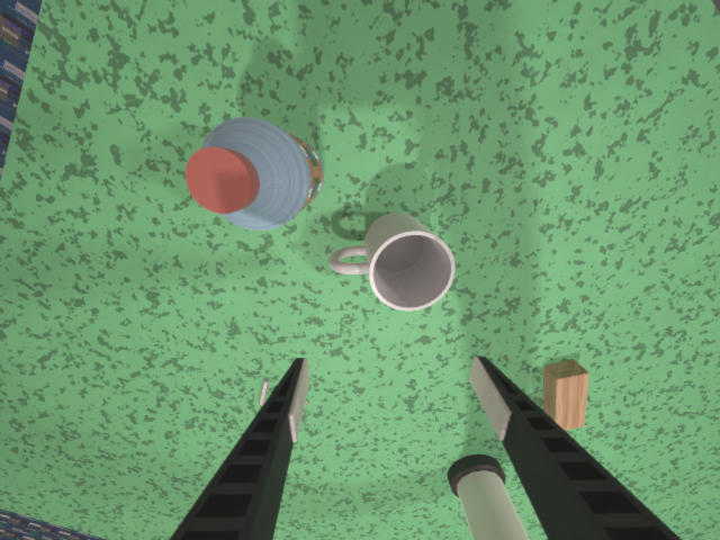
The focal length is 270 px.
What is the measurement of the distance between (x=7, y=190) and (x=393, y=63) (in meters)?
0.403

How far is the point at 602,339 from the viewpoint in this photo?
0.357 metres

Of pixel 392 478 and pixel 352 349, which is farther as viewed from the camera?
pixel 392 478

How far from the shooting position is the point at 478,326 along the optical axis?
1.129ft

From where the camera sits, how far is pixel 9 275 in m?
0.302

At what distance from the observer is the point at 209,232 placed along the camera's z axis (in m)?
0.291

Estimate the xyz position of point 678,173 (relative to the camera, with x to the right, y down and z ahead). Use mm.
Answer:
(337, -102, 282)

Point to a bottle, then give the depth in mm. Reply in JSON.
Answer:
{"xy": [239, 179], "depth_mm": 125}

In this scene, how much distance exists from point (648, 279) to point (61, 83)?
653mm

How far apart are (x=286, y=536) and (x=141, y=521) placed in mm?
258

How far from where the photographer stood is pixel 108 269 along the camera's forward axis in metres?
0.303

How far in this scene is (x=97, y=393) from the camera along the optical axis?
1.204 feet

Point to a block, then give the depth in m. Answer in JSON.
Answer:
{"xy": [566, 393], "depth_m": 0.353}

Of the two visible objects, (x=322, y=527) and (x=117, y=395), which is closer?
(x=117, y=395)

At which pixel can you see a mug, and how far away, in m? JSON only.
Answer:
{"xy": [401, 262], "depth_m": 0.305}

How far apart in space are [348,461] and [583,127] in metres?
0.538

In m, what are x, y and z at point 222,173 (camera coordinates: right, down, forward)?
(-0.064, -0.045, 0.124)

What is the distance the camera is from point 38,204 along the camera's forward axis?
275 mm

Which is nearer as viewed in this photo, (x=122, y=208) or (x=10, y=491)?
(x=122, y=208)

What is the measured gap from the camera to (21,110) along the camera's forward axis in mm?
246
